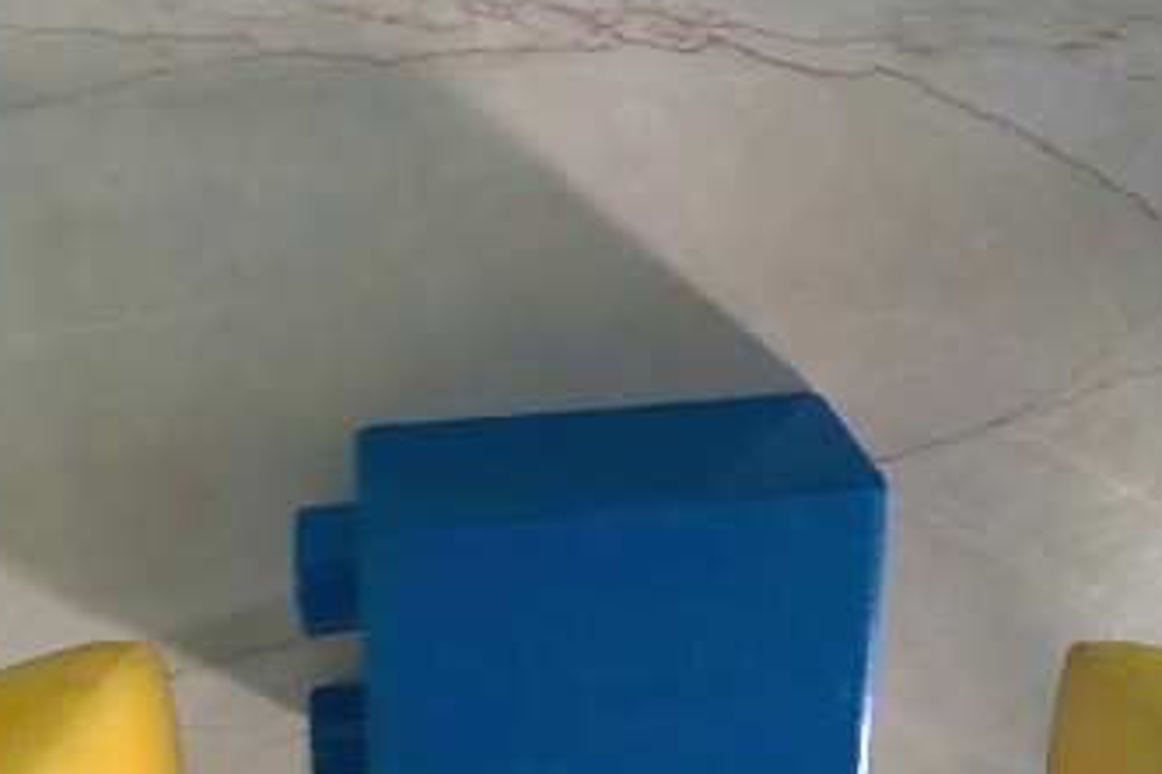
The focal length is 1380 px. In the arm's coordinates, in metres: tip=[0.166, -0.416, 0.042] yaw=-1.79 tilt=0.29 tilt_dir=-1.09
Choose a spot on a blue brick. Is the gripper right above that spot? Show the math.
Blue brick: pixel (607, 632)
Where the gripper would land: (591, 656)
Gap right in the picture ≈ 0.002 m
Gap up in the picture ≈ 0.002 m
Picture right, in the arm's axes = (cos(yaw), sin(yaw)) = (cos(-1.79), sin(-1.79)) = (-0.217, -0.976)
Picture up, in the arm's axes = (-sin(yaw), cos(yaw)) = (0.976, -0.217)
Move = gap right × picture right + gap up × picture up = 0.002 × (-0.217, -0.976) + 0.002 × (0.976, -0.217) = (0.002, -0.002) m
New position = tip + move = (0.166, -0.416) + (0.002, -0.002) = (0.168, -0.418) m
Length of the move = √(0.002² + (-0.002)²) = 0.003 m
Lined up (within 0.02 m)? 0.003 < 0.02, so yes
